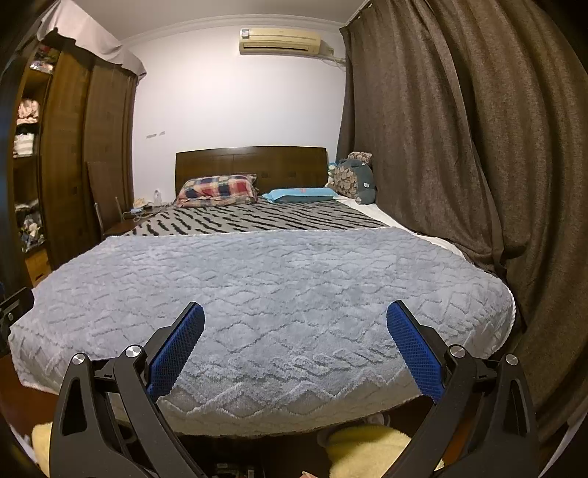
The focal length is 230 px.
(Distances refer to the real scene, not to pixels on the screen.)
straight-line distance the spot at pixel x=420, y=215 to the spot at pixel x=444, y=226: 15.5 centimeters
the spot at pixel x=445, y=160 depth estimate: 87.7 centimeters
est. distance the spot at pixel x=416, y=260 to the spot at pixel x=240, y=208: 122.0 centimeters
the spot at pixel x=330, y=197 observed depth: 182.0 centimeters
camera range to the spot at pixel x=416, y=260: 63.3 centimeters
the spot at pixel x=382, y=82 ↔ the spot at pixel x=330, y=197 distance: 103.3 centimeters
distance from camera to the spot at pixel x=444, y=226: 91.5 centimeters
